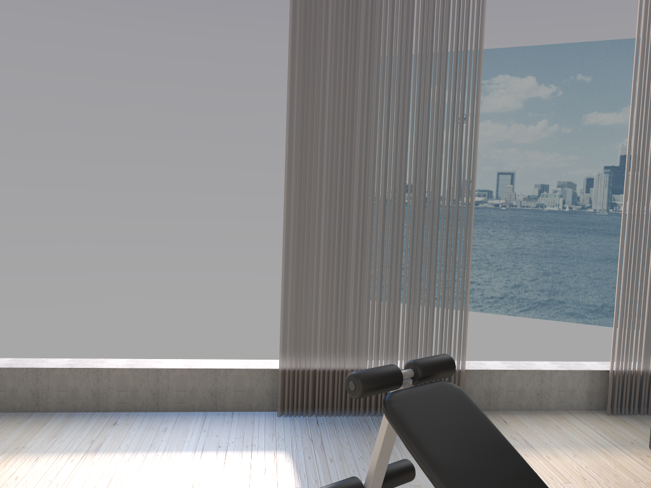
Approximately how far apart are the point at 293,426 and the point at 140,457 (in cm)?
83

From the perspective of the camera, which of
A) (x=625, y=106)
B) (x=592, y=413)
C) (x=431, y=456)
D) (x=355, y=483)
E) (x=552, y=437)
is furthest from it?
(x=625, y=106)

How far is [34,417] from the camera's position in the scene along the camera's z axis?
3140 millimetres

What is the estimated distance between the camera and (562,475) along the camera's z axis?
106 inches

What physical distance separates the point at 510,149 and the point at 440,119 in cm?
2960

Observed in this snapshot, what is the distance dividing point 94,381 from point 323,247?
152 centimetres

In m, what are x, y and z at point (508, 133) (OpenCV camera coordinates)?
(10.05, -6.08, 30.90)

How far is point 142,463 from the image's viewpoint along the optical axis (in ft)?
8.72

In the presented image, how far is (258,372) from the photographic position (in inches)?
131

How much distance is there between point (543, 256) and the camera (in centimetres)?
3054

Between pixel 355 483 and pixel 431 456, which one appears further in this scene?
pixel 355 483

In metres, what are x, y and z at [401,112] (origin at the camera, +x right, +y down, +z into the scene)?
(0.43, -0.75, 3.20)

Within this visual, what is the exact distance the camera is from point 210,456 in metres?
2.75

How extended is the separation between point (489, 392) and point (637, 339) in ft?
3.15

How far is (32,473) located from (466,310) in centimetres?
238

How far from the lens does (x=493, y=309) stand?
104 feet

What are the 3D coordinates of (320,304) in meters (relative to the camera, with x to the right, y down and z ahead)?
(-0.03, 0.35, 3.24)

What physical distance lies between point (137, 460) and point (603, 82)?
31662 millimetres

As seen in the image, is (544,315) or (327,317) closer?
(327,317)

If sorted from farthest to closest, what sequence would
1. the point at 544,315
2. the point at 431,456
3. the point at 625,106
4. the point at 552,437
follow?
the point at 544,315
the point at 625,106
the point at 552,437
the point at 431,456

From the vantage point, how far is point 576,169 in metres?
29.6

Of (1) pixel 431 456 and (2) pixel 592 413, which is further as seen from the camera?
(2) pixel 592 413

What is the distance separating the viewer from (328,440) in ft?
9.80
